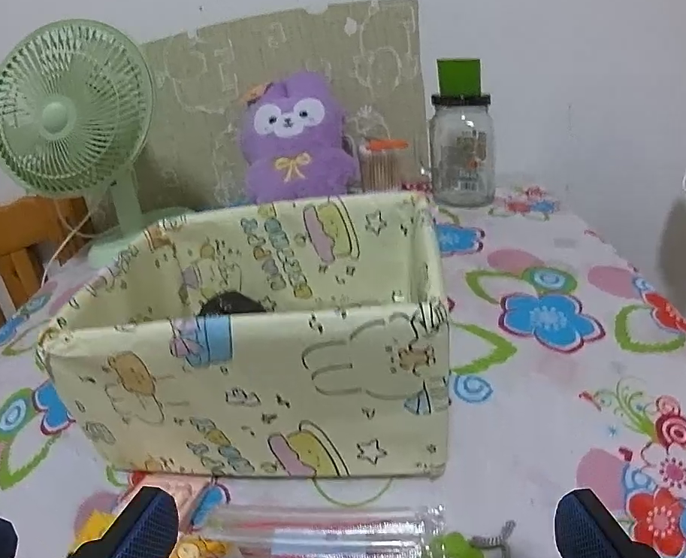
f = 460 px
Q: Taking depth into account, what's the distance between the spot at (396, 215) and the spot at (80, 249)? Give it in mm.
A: 607 millimetres
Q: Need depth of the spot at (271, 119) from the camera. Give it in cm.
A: 56.5 centimetres
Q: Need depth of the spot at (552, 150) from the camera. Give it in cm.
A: 65.4 centimetres
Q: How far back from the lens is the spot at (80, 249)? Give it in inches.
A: 26.9 inches
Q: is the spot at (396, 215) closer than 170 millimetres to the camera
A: No
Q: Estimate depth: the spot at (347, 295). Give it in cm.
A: 32.3 centimetres
